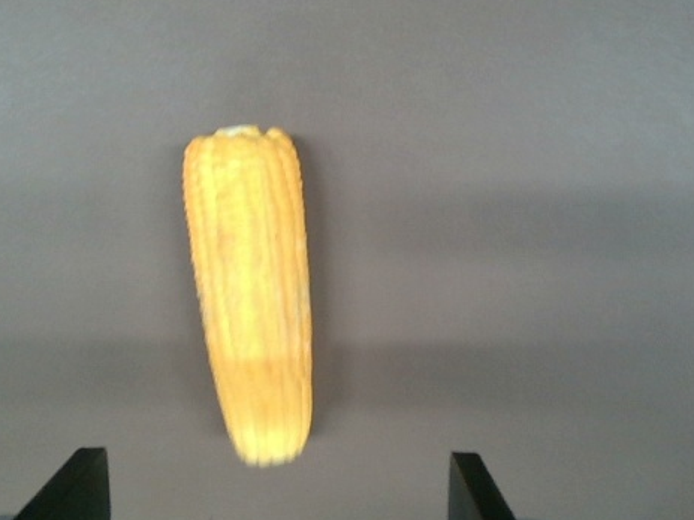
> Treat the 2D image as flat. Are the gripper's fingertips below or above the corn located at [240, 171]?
below
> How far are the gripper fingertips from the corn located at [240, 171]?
11.8 cm
